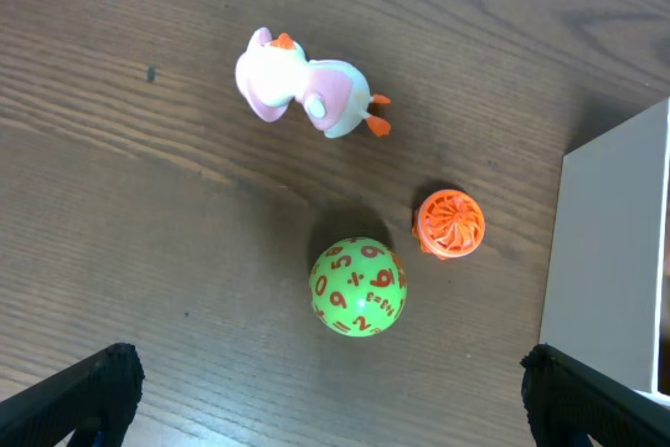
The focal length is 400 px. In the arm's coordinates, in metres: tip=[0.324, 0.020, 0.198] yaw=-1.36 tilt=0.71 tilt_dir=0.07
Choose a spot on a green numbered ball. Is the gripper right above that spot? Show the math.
Green numbered ball: pixel (356, 281)
Spot straight below the gripper: (289, 338)
Error right in the picture ≈ 0.037 m
Error up in the picture ≈ 0.036 m
Picture right, in the arm's axes = (cos(yaw), sin(yaw)) = (cos(-1.36), sin(-1.36)) = (0.209, -0.978)
Picture up, in the arm's axes = (-sin(yaw), cos(yaw)) = (0.978, 0.209)
Move = error right · picture right + error up · picture up = 0.037 · (0.209, -0.978) + 0.036 · (0.978, 0.209) = (0.043, -0.029) m
New position = tip + move = (0.324, 0.020) + (0.043, -0.029) = (0.367, -0.009) m
Length of the move = √(0.043² + (-0.029)²) = 0.052 m
Lined up (within 0.02 m)? 0.052 ≥ 0.02, so no
